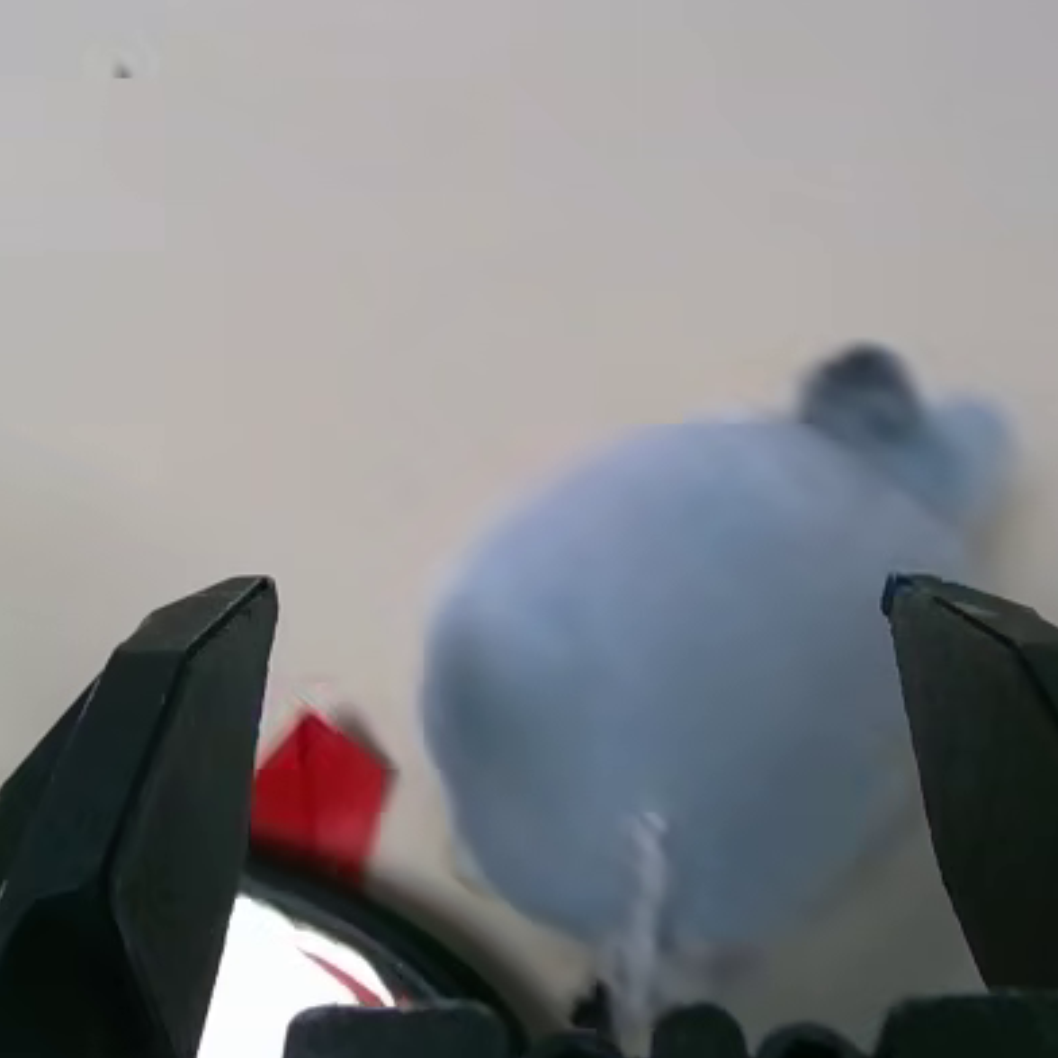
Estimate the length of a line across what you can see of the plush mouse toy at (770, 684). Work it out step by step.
Actual size ≈ 8.6 cm
Opposite edges: (576, 467), (897, 825)
Size in pixels = √((897 − 576)² + (825 − 467)²) = 481 px
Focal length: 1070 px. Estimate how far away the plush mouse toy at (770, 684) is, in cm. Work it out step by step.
Distance from the camera = focal length × actual size / size in pixels = 1070 × 8.6 / 481 = 19.1 cm
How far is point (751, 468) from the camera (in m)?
0.20
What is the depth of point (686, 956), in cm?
17.5
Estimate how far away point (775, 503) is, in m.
0.20
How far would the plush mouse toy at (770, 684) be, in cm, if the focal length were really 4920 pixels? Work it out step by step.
Distance from the camera = focal length × actual size / size in pixels = 4920 × 8.6 / 481 = 88.0 cm
